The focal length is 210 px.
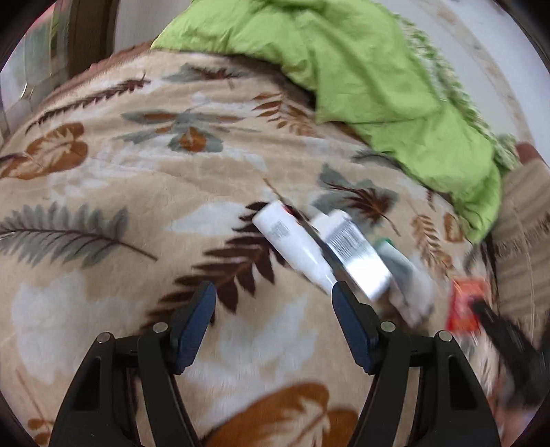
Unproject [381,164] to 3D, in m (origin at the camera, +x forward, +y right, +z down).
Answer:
(0.365, 0.210, -0.127)

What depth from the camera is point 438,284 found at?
261mm

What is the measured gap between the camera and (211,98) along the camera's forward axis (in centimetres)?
26.7

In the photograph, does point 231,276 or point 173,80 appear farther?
point 173,80

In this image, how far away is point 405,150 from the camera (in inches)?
15.64

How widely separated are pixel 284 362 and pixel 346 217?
133 mm

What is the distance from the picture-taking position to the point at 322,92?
0.298m

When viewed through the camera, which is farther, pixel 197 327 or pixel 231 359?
pixel 231 359

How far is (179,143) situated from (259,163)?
0.093 metres

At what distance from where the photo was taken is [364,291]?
17.5 centimetres

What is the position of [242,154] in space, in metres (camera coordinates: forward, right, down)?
(0.223, -0.036, -0.083)

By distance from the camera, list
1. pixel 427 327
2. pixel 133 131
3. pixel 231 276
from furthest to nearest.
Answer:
pixel 427 327 > pixel 133 131 > pixel 231 276

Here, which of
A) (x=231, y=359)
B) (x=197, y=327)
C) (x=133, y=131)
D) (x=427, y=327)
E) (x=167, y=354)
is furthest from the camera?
(x=427, y=327)

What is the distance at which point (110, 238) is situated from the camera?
131 millimetres

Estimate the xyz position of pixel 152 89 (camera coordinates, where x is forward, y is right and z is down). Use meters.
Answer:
(0.238, -0.193, -0.221)

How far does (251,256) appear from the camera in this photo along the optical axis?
0.175 m

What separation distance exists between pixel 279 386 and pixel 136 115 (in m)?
0.331

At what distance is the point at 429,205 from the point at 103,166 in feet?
1.888

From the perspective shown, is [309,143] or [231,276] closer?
[231,276]

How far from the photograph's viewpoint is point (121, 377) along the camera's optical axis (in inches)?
1.97

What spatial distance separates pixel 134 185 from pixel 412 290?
282mm

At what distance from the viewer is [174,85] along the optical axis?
25.7 centimetres

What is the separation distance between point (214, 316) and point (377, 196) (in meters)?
0.280
